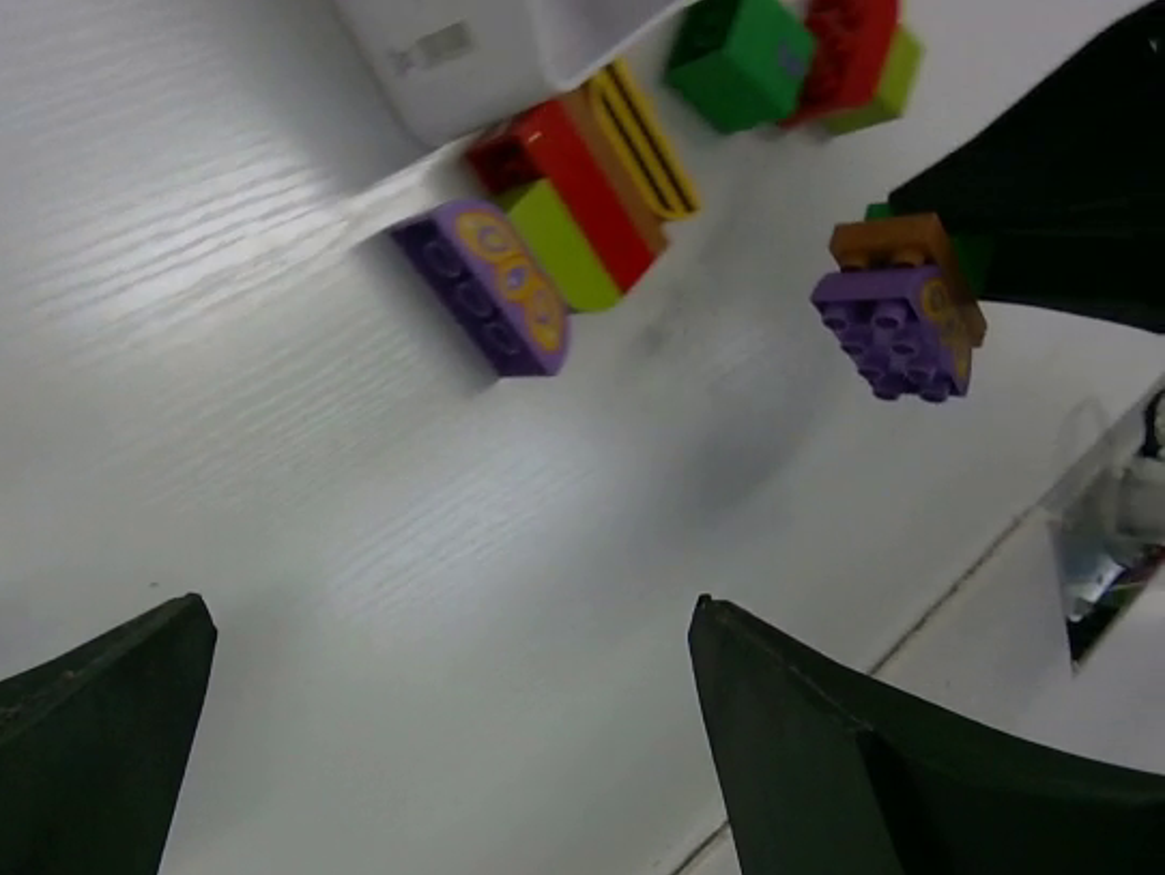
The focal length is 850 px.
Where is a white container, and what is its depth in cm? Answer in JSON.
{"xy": [461, 63], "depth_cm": 22.3}
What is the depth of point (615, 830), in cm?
34.7
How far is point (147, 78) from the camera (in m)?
0.222
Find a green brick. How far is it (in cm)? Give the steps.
Pixel: (742, 50)
Edge pixels: (675, 41), (801, 83)
Apparent span = √((801 − 675)² + (83 − 41)²) = 133 px
Real span ≈ 4.9 cm
Distance = focal length × real span / apparent span = 850 × 4.9 / 133 = 31.3 cm
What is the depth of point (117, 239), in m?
0.224
